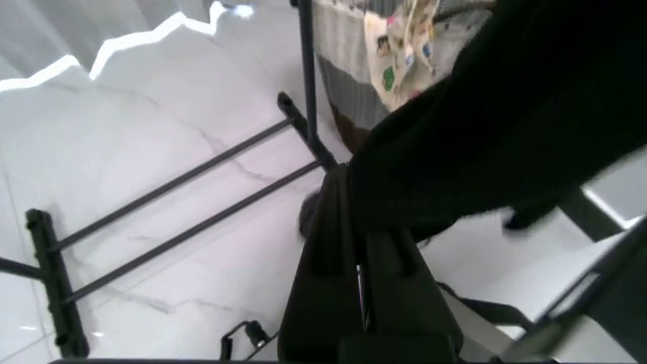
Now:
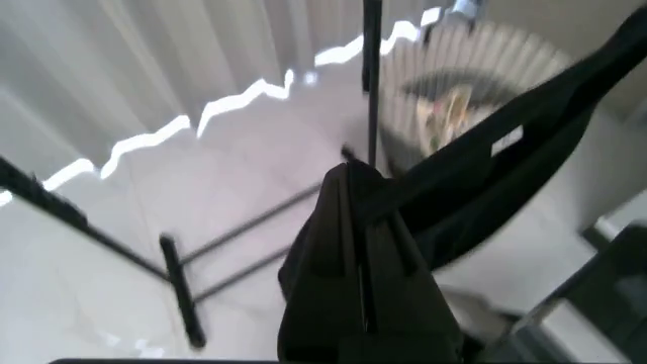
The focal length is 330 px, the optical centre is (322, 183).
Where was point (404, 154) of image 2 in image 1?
[352, 95]
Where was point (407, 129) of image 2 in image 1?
[354, 59]
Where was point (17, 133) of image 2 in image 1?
out of view
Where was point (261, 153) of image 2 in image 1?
[176, 102]
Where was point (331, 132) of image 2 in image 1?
[266, 78]
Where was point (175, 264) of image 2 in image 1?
[49, 249]
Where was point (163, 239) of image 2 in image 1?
[32, 217]
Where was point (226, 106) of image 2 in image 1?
[133, 42]
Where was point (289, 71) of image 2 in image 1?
[216, 3]
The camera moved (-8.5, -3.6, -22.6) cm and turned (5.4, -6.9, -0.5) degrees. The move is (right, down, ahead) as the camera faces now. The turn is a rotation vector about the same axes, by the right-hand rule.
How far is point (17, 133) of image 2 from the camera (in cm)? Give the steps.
In image 1: out of view, so can't triangulate
Depth by eye ≈ 113.7 cm
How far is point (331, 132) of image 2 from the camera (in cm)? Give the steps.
In image 1: (266, 78)
Lens distortion: small
Without the rotation = (266, 78) rotated by (-5.4, 6.9, 0.5) degrees = (308, 112)
Parallax in x = 308 - 331 = -23 px
Pixels from centre = 308 - 322 = -14 px
Depth = (focal length * move right - pixels from centre * move ahead) / parallax = (330 * (-8.5) - (-14) * (-22.6)) / (-23) = (-2805 - 316.4) / (-23) = -3121.4 / (-23) = 135.7 cm
